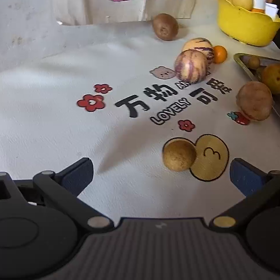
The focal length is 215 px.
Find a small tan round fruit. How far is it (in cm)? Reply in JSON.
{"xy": [179, 155], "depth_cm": 16.6}
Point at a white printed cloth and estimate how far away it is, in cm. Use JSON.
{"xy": [30, 116], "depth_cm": 19.0}
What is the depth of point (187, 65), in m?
0.278
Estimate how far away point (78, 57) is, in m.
0.299
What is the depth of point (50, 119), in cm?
19.4
